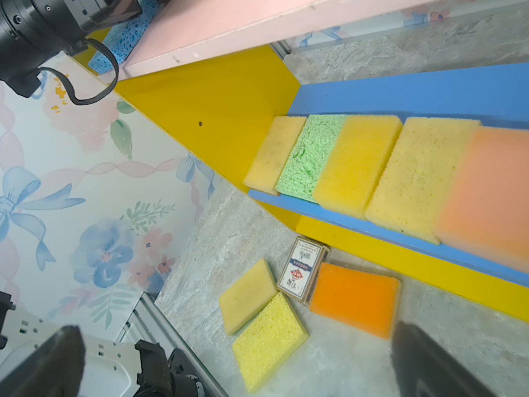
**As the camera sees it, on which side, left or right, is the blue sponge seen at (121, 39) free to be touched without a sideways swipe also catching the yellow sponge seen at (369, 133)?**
left

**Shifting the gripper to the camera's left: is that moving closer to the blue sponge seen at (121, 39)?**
yes

